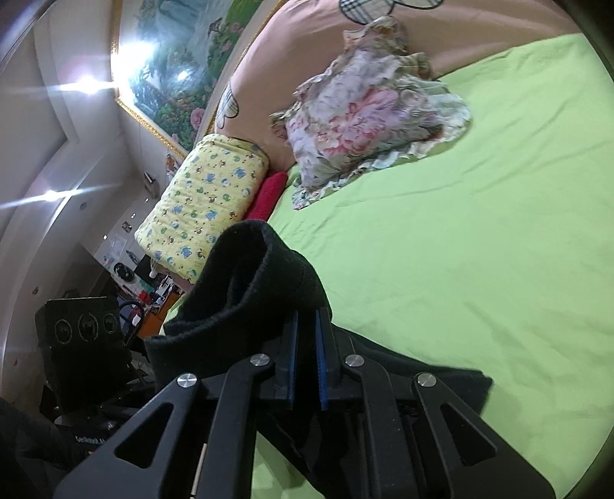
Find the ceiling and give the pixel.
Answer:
(77, 85)

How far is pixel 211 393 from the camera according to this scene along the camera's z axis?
0.207ft

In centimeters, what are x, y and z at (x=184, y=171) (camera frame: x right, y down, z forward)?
(-41.7, -28.6, 70.4)

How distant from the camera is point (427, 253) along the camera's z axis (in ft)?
0.686

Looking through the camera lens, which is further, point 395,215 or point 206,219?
point 206,219

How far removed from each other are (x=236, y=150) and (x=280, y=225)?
0.344m

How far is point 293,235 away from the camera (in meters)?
0.480

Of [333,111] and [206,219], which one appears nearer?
[333,111]

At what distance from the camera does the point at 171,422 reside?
4.5cm

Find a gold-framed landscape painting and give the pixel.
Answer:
(169, 69)

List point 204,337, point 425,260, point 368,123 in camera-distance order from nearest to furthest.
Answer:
point 204,337 → point 425,260 → point 368,123

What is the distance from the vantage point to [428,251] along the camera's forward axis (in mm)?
209

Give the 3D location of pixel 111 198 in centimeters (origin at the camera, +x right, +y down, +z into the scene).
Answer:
(-241.5, -70.5, 215.5)

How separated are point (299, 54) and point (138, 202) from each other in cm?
299.2

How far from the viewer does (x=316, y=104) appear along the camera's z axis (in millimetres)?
407

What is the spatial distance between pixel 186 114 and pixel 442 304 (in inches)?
54.88

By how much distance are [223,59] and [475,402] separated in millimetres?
1088

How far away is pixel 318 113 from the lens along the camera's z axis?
16.10 inches

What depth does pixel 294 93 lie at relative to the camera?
0.427 m
